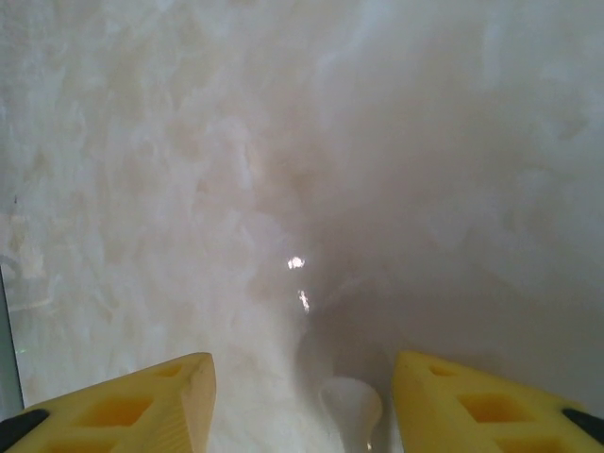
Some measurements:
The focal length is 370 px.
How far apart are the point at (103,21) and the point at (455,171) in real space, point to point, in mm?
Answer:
174 millimetres
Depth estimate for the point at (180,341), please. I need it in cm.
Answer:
13.4 centimetres
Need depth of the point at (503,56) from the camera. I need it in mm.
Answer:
85 millimetres
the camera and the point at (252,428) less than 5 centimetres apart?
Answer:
No
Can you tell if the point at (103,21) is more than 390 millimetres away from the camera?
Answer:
No
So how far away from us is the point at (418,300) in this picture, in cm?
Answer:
9.2 centimetres
